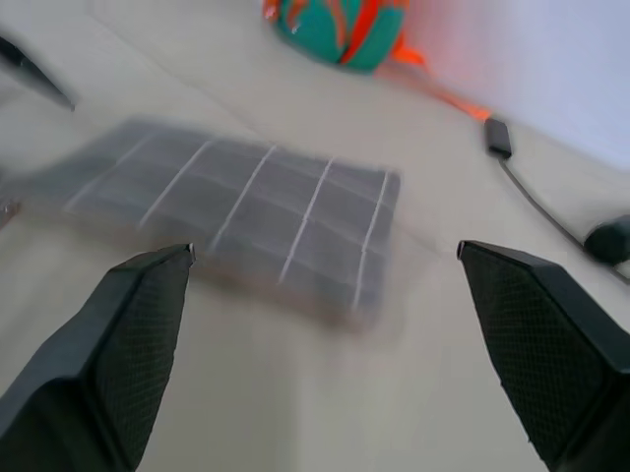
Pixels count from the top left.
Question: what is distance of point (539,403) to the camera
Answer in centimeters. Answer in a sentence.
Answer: In this image, the depth of point (539,403) is roughly 6.9 cm.

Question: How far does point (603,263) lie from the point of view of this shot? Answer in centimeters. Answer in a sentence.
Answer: The camera depth at point (603,263) is 31.5 cm.

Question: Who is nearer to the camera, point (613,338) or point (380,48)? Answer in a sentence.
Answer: When point (613,338) and point (380,48) are compared by distance to the camera, the closer is point (613,338).

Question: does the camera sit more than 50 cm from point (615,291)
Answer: No.

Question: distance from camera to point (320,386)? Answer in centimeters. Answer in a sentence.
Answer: The distance between the camera and point (320,386) comes out to 17.9 cm.

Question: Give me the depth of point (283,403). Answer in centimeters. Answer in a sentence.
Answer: From the lens, point (283,403) is about 16.9 cm away.

